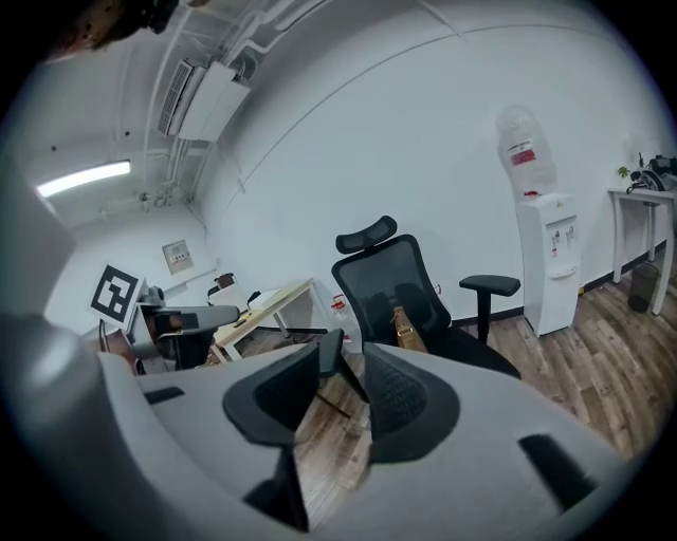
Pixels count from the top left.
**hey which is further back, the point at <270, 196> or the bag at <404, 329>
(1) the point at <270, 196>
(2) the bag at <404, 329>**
1

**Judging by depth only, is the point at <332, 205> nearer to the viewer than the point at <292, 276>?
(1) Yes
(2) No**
1

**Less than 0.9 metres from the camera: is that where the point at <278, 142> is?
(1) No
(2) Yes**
1

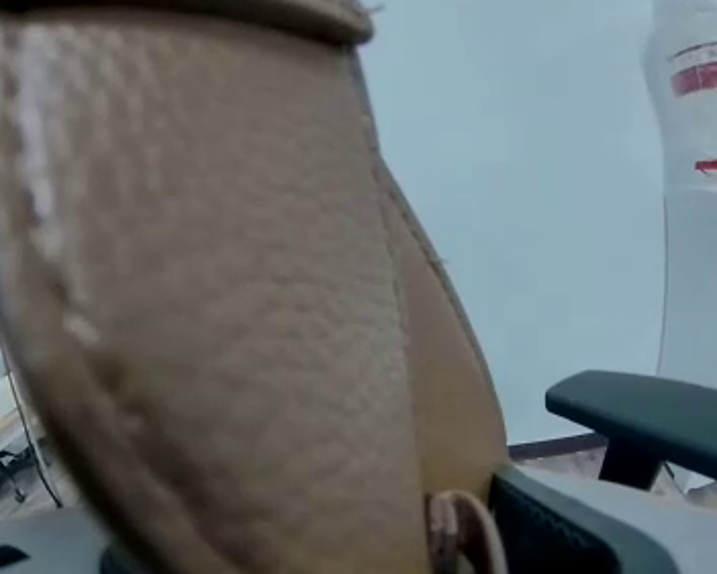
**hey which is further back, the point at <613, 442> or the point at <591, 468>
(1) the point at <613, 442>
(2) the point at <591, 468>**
2

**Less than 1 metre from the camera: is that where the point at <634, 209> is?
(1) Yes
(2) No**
1

